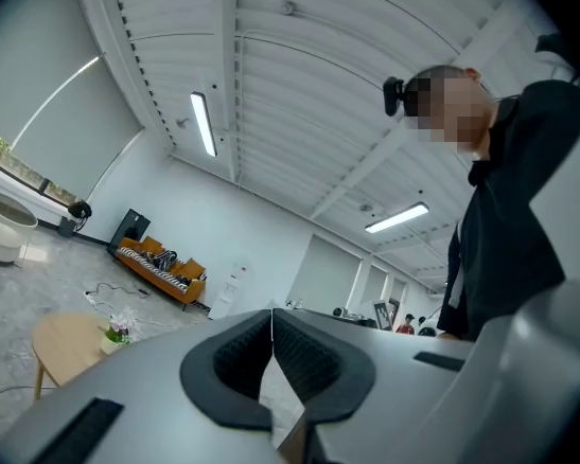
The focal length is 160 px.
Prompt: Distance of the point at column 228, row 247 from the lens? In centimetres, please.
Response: 326.2

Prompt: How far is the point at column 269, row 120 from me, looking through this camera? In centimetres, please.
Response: 195.6

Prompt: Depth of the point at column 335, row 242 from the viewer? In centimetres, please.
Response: 402.4

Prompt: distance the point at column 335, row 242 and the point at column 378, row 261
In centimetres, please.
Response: 146.9

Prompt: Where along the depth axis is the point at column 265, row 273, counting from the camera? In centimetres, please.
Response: 332.9

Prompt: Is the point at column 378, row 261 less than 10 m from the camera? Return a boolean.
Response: true

